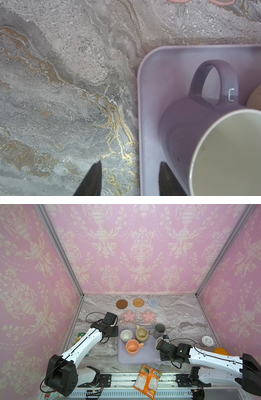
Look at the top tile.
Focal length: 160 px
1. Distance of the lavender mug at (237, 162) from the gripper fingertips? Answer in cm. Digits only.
13.2
